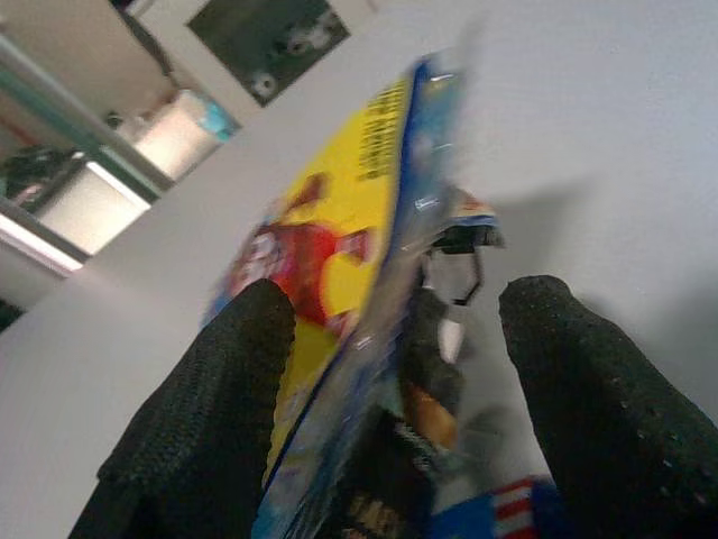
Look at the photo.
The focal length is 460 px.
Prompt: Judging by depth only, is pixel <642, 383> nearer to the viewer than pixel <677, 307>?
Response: Yes.

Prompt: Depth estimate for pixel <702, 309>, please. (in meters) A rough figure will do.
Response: ~0.10 m.

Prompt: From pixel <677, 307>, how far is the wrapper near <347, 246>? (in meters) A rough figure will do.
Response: ~0.08 m.

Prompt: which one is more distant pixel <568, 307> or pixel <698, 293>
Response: Pixel <698, 293>.

